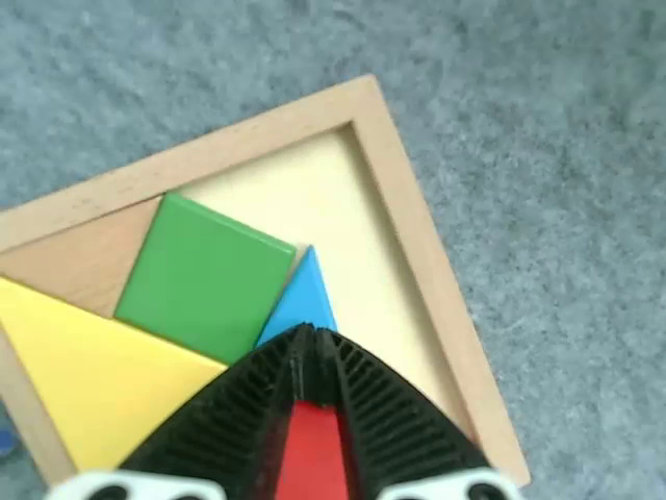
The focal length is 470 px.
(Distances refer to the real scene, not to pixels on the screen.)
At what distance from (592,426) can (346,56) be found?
0.13m

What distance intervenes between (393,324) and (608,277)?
63 mm

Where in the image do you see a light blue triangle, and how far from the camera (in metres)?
(304,302), 0.120 metres

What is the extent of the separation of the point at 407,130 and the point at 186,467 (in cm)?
9.4

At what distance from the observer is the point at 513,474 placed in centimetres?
13.0

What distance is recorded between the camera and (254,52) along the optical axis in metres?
0.12

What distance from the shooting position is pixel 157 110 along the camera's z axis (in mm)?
122

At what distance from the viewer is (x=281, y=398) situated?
9.9 centimetres

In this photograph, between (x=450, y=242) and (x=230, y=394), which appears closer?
(x=230, y=394)

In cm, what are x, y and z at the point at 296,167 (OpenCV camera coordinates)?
(-1.3, -2.2, 12.2)

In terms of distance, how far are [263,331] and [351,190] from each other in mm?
44

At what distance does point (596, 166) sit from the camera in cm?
13.1

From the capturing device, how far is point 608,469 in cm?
14.1

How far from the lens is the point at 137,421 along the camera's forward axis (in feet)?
0.40

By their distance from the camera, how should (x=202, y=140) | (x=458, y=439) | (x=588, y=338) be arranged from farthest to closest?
(x=588, y=338)
(x=202, y=140)
(x=458, y=439)

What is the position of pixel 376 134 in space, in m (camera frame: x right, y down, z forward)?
(0.008, -0.029, 0.118)

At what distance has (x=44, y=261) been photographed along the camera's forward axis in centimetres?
11.7
